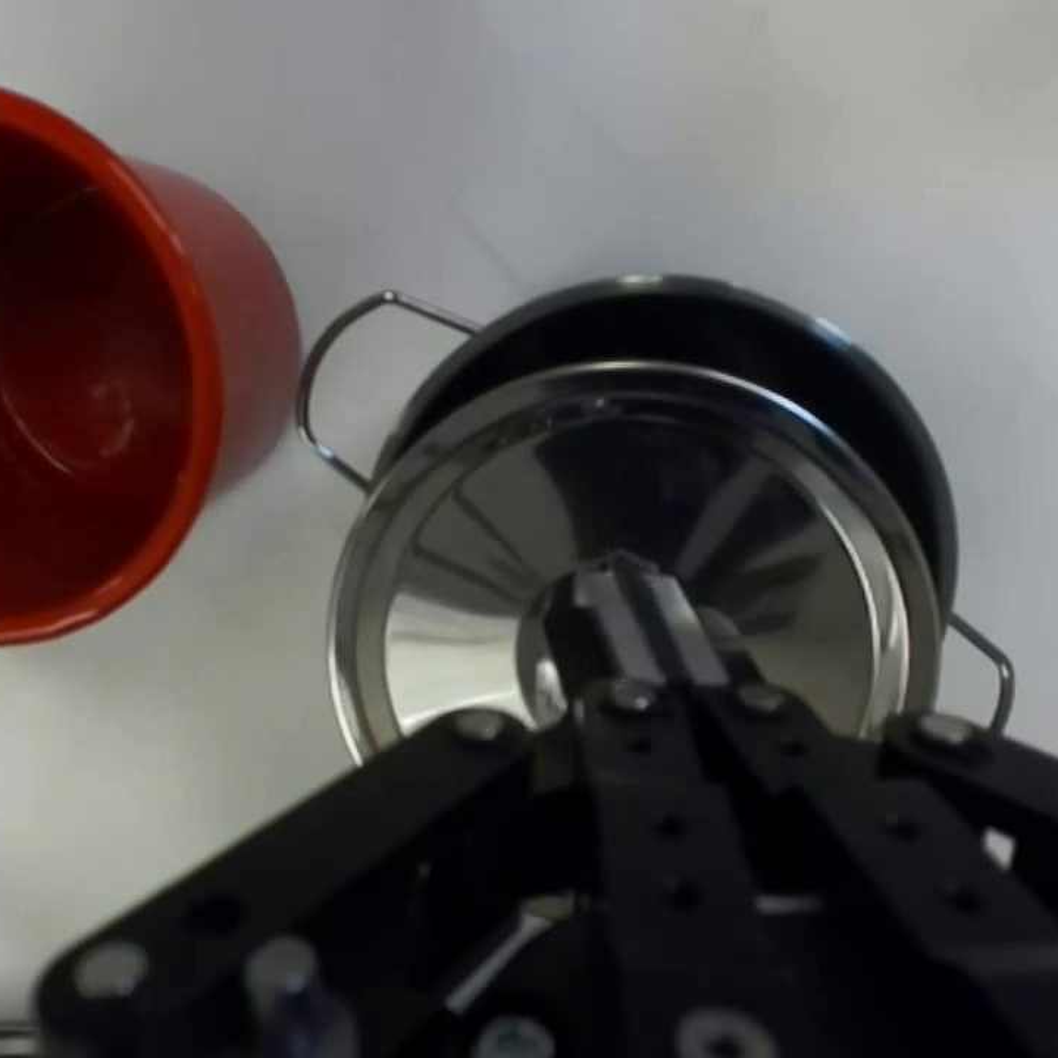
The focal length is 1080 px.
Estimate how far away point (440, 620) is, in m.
0.186
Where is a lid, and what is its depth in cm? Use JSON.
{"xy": [634, 457], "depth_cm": 17.5}
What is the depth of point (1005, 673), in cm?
24.0
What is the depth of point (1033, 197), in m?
0.217
